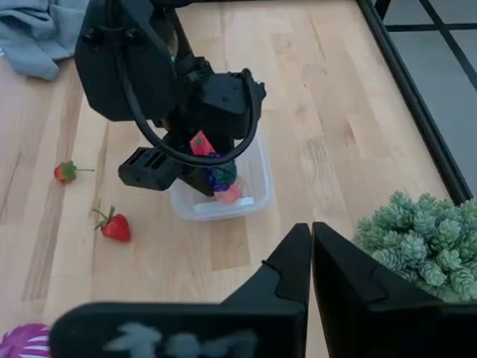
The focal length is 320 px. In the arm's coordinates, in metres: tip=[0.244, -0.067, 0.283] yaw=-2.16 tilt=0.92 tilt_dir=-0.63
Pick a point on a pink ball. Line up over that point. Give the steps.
Pink ball: pixel (23, 343)
Spot straight below the gripper: (272, 338)
Offset right in the picture ≈ -0.240 m
Offset up in the picture ≈ -0.011 m
Picture right, in the arm's axes = (cos(yaw), sin(yaw)) = (cos(-2.16), sin(-2.16)) = (-0.556, -0.831)
Picture up, in the arm's axes = (-sin(yaw), cos(yaw)) = (0.831, -0.556)
Move = offset right × picture right + offset up × picture up = -0.240 × (-0.556, -0.831) + (-0.011) × (0.831, -0.556) = (0.124, 0.206) m
Target = tip + move = (0.244, -0.067) + (0.124, 0.206) = (0.368, 0.139) m
Distance to move = √(0.124² + 0.206²) = 0.240 m
Lined up to begin with (within 0.02 m)? 0.240 ≥ 0.02, so no
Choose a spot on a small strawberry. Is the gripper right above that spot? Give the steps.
Small strawberry: pixel (115, 230)
Spot straight below the gripper: (272, 338)
Offset right in the picture ≈ -0.191 m
Offset up in the picture ≈ 0.113 m
Picture right, in the arm's axes = (cos(yaw), sin(yaw)) = (cos(-2.16), sin(-2.16)) = (-0.556, -0.831)
Picture up, in the arm's axes = (-sin(yaw), cos(yaw)) = (0.831, -0.556)
Move = offset right × picture right + offset up × picture up = -0.191 × (-0.556, -0.831) + 0.113 × (0.831, -0.556) = (0.200, 0.096) m
Target = tip + move = (0.244, -0.067) + (0.200, 0.096) = (0.444, 0.029) m
Distance to move = √(0.200² + 0.096²) = 0.222 m
Lined up (within 0.02 m)? 0.222 ≥ 0.02, so no
